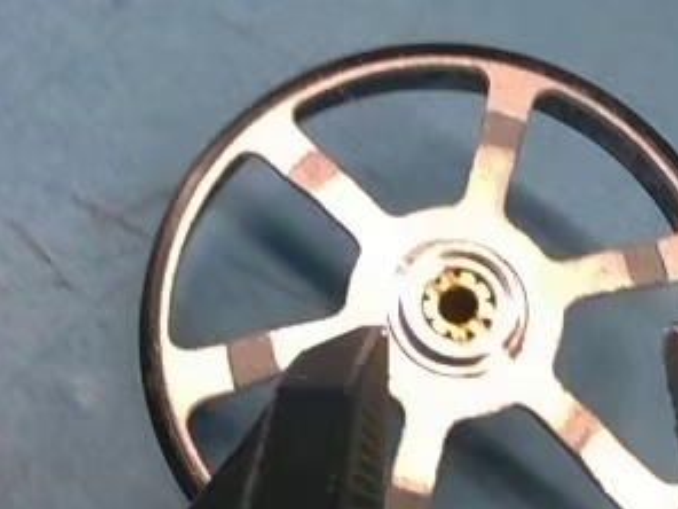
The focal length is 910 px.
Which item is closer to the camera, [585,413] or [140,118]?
[585,413]

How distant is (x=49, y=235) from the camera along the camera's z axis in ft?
0.483

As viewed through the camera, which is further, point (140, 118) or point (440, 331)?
point (140, 118)

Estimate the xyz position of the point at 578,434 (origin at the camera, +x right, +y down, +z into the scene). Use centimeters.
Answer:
(3.2, 2.4, 11.7)

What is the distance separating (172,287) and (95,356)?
1.9cm

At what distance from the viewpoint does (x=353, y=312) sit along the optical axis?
0.126m

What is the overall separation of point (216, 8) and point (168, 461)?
0.304 ft

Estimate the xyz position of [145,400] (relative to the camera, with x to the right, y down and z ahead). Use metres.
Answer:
(-0.028, 0.022, 0.138)

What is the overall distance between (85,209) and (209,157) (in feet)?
0.089

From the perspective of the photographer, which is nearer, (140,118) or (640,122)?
(640,122)

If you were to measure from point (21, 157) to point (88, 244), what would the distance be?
0.019m

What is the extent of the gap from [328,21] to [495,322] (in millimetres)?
85

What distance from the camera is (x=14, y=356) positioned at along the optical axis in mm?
137

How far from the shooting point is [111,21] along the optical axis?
0.171m

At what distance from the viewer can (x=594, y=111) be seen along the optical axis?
136 mm

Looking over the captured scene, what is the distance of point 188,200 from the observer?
134 mm

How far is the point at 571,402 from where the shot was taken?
11.9 centimetres

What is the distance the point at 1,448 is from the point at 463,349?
0.065m

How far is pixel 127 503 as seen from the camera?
130 mm

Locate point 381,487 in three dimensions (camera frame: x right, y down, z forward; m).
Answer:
(0.004, 0.021, 0.084)

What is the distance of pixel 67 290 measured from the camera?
143mm
